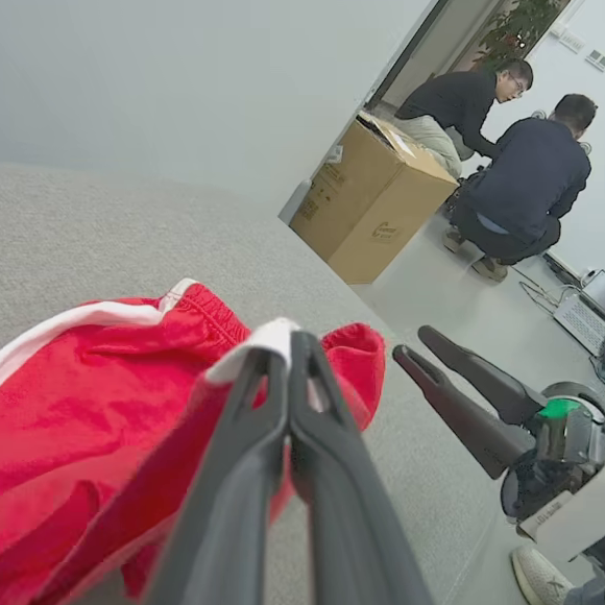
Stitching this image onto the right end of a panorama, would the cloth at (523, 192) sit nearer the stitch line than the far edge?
no

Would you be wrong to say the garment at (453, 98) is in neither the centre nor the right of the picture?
yes

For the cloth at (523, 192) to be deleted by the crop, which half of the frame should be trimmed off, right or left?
right

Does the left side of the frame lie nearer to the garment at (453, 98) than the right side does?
no

